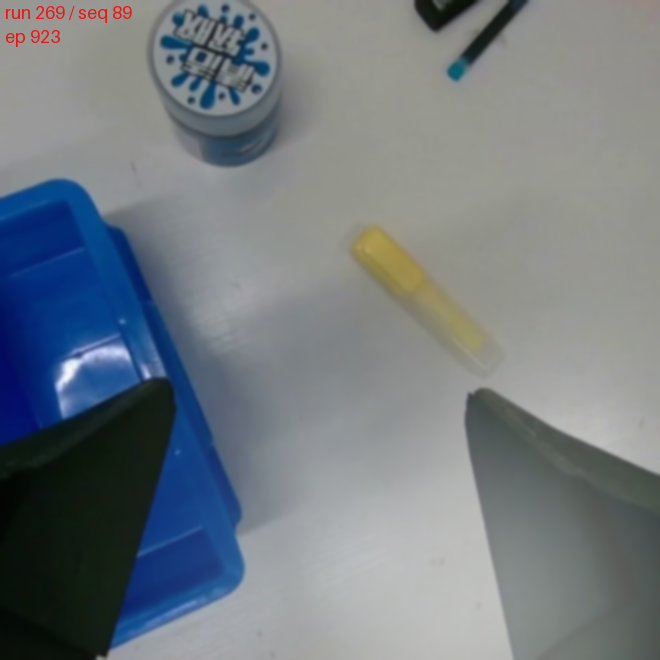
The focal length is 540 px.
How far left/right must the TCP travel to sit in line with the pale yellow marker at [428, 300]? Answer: 6 cm right
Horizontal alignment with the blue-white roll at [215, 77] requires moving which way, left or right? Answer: left
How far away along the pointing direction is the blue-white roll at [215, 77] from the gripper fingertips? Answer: about 17 cm
